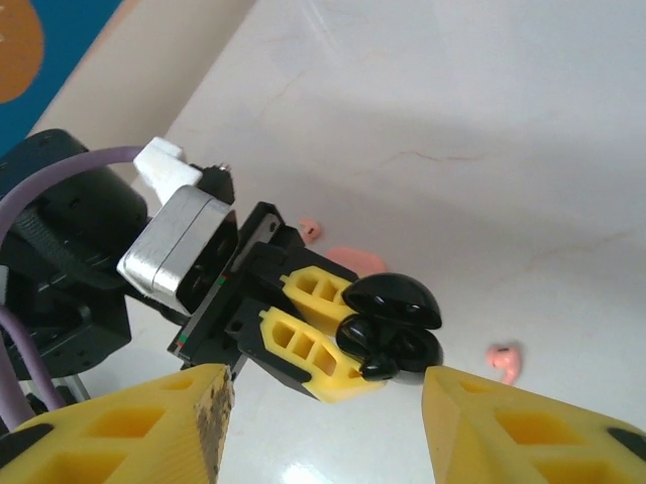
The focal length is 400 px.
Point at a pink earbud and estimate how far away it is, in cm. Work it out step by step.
Position in the image: (505, 358)
Opposite edges: (491, 365), (521, 365)
Apparent size = 521 - 491 = 30 px
Physical size ~ 1.9 cm
Depth = focal length * physical size / apparent size = 400 * 1.9 / 30 = 25.3 cm
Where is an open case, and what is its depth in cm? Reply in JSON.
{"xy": [396, 303], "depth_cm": 16.7}
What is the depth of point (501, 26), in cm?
38.4
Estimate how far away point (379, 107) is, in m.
0.421
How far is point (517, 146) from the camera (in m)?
0.328
